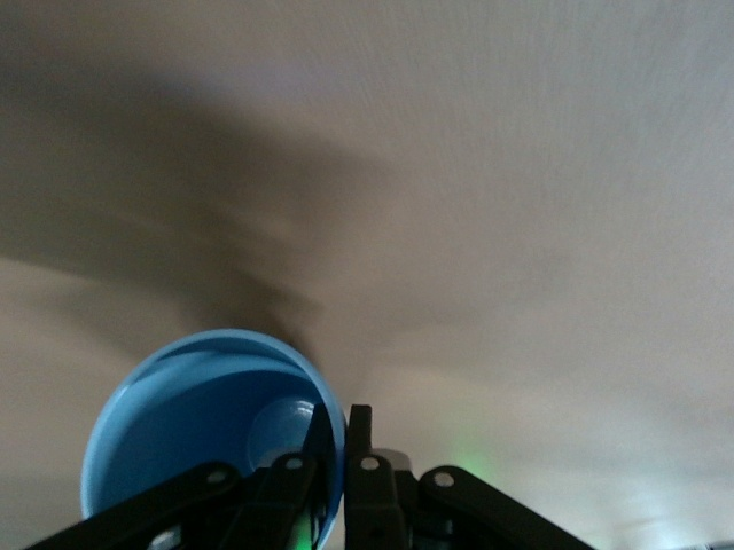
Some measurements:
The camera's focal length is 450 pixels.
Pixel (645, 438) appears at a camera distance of 32.4 centimetres.
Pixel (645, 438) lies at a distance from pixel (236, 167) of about 34.6 centimetres.
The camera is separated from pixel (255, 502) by 9.5 centimetres.
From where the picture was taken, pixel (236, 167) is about 12.2 centimetres away.
